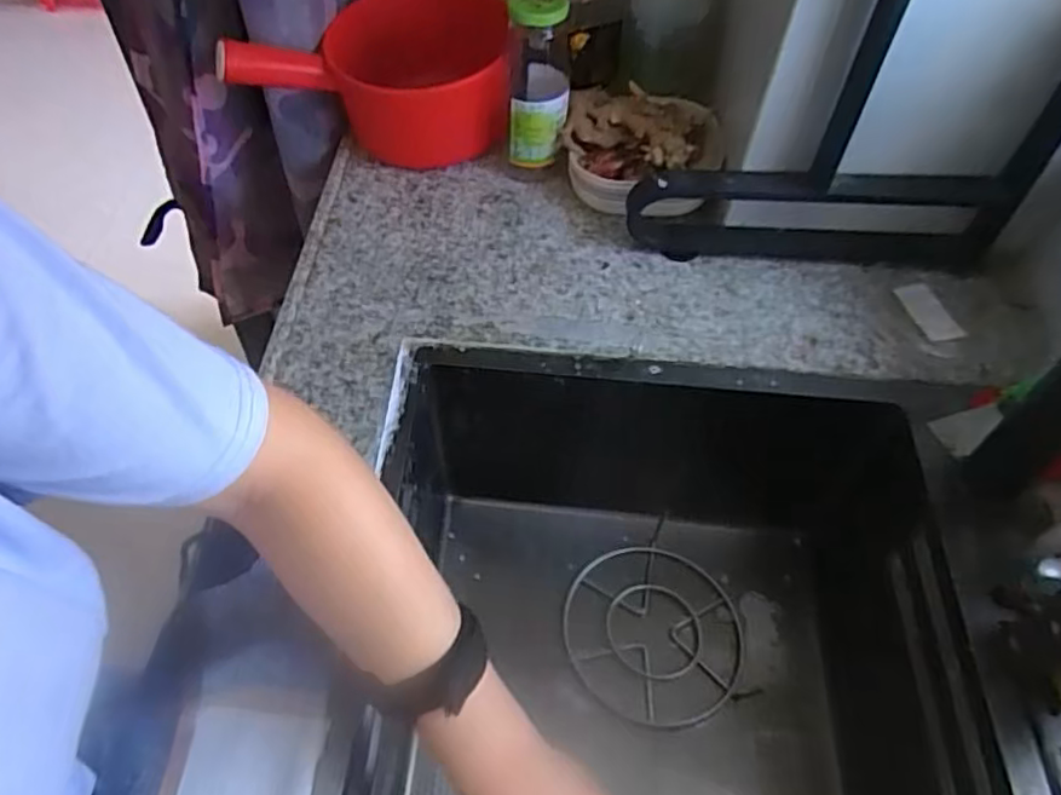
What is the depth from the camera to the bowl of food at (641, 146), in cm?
68.9
